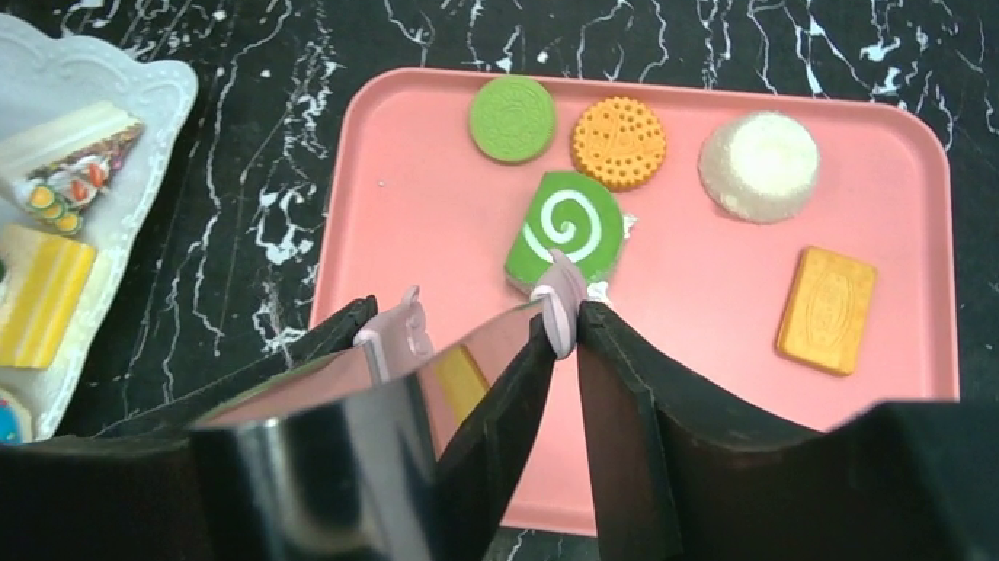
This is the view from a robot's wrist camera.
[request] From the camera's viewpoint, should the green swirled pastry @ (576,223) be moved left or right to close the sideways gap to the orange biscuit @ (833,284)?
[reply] right
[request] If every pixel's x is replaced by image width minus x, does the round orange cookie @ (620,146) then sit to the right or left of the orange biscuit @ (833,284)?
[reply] right
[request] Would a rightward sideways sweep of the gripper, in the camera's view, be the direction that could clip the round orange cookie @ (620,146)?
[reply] yes
